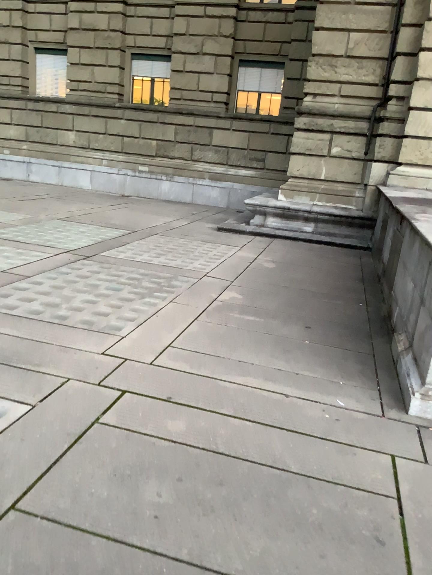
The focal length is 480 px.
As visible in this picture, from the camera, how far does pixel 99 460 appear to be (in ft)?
8.02

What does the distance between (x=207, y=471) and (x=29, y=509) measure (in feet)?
2.82

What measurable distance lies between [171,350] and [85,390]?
0.93m

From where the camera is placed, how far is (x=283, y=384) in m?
3.51

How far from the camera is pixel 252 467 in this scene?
100.0 inches

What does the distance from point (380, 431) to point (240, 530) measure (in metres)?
1.31

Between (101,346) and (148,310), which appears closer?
(101,346)

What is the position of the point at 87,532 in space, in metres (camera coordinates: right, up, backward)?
(-0.53, -1.05, -1.99)

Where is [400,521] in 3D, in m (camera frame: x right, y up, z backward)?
(0.87, -1.13, -2.24)

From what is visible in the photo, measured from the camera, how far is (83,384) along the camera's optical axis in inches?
125

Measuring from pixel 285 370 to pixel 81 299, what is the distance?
7.46 ft

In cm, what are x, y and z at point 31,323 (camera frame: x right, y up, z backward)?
(-158, -37, -412)

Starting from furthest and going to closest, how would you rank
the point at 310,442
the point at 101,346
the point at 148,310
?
the point at 148,310 → the point at 101,346 → the point at 310,442

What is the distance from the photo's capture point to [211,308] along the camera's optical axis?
4.97m

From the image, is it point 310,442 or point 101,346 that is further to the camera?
point 101,346

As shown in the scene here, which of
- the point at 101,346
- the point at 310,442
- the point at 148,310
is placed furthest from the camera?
the point at 148,310

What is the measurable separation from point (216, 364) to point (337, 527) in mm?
1718

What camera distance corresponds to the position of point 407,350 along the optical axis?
13.6ft

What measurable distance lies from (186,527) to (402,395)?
2.09 metres

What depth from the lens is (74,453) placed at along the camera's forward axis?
8.11ft

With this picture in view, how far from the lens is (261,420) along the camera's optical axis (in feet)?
9.84

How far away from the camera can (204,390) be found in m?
3.29
